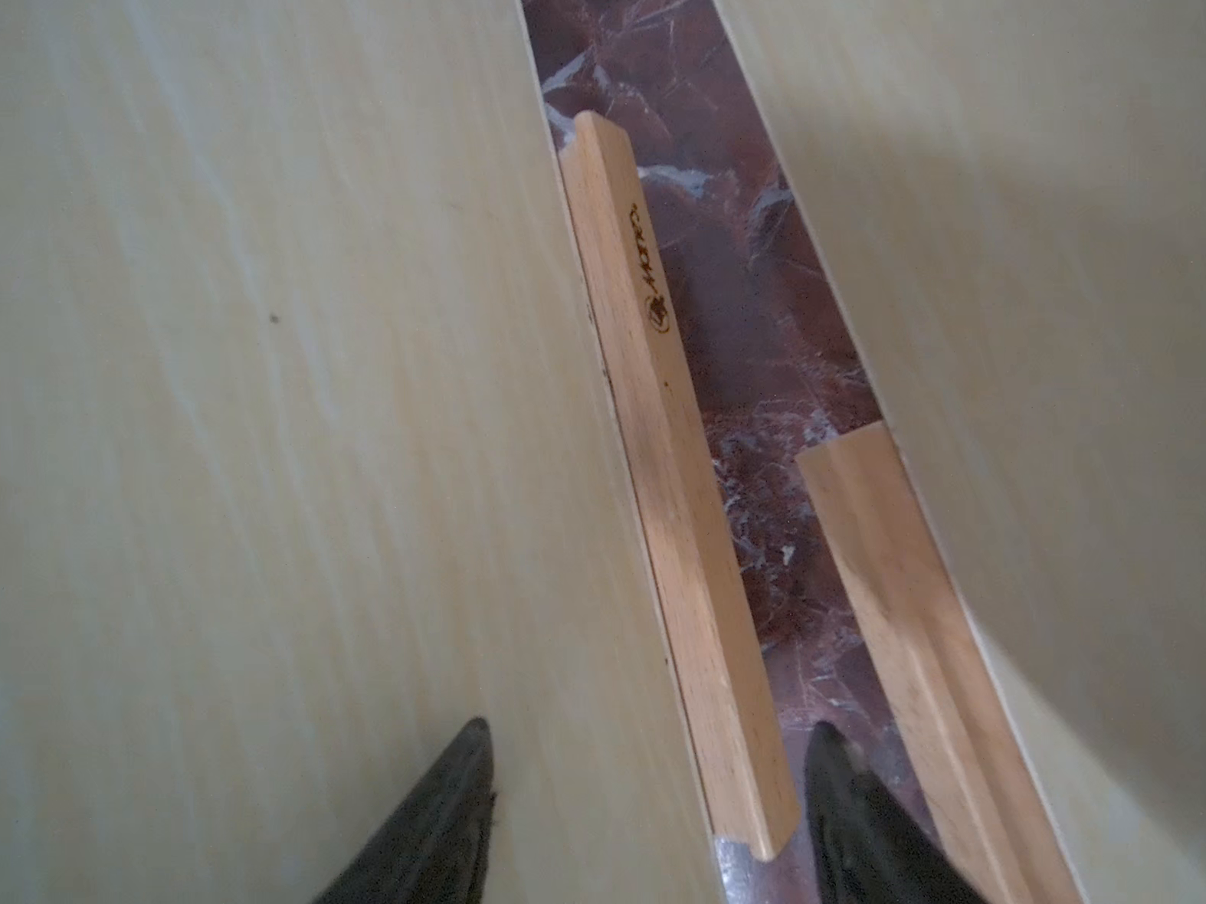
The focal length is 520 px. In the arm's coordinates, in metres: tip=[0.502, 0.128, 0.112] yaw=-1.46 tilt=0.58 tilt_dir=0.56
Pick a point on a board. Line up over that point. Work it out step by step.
Board: at (286, 542)
Spot straight below the gripper: (689, 669)
Error right in the image ≈ -0.051 m
Error up in the image ≈ 0.035 m
Image right, in the arm's axes = (cos(yaw), sin(yaw)) = (cos(-1.46), sin(-1.46)) = (0.111, -0.994)
Image up, in the arm's axes = (-sin(yaw), cos(yaw)) = (0.994, 0.111)
Move = error right × image right + error up × image up = -0.051 × (0.111, -0.994) + 0.035 × (0.994, 0.111) = (0.029, 0.055) m
New position = tip + move = (0.502, 0.128) + (0.029, 0.055) = (0.531, 0.183) m
Distance to move = √(0.029² + 0.055²) = 0.062 m
Lined up to begin with (within 0.02 m)? 0.062 ≥ 0.02, so no
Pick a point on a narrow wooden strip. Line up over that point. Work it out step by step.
Narrow wooden strip: at (694, 564)
Spot straight below the gripper: (689, 669)
Error right in the image ≈ 0.002 m
Error up in the image ≈ 0.025 m
Image right, in the arm's axes = (cos(yaw), sin(yaw)) = (cos(-1.46), sin(-1.46)) = (0.111, -0.994)
Image up, in the arm's axes = (-sin(yaw), cos(yaw)) = (0.994, 0.111)
Move = error right × image right + error up × image up = 0.002 × (0.111, -0.994) + 0.025 × (0.994, 0.111) = (0.025, 0.001) m
New position = tip + move = (0.502, 0.128) + (0.025, 0.001) = (0.527, 0.129) m
Distance to move = √(0.025² + 0.001²) = 0.025 m
Lined up to begin with (within 0.02 m)? 0.025 ≥ 0.02, so no
